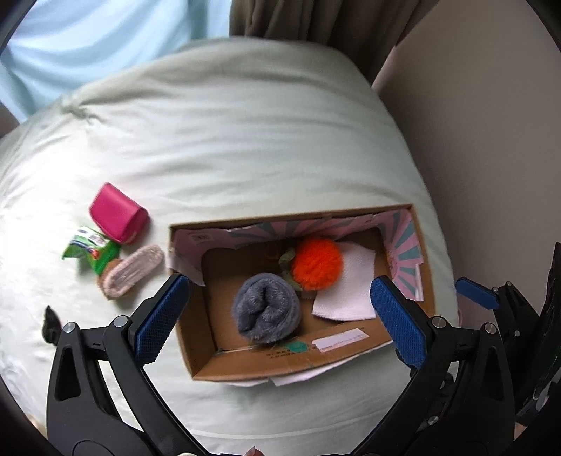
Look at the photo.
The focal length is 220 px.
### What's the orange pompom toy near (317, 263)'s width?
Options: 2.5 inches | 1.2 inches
2.5 inches

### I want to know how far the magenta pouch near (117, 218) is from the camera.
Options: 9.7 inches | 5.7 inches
9.7 inches

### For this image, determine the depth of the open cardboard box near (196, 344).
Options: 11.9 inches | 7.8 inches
7.8 inches

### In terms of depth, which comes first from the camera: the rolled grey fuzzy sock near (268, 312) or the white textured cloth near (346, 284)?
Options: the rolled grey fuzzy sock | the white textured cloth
the rolled grey fuzzy sock

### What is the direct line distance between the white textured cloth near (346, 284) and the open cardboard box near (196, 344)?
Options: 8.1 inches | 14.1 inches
8.1 inches

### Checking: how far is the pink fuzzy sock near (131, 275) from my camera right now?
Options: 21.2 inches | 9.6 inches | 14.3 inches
9.6 inches

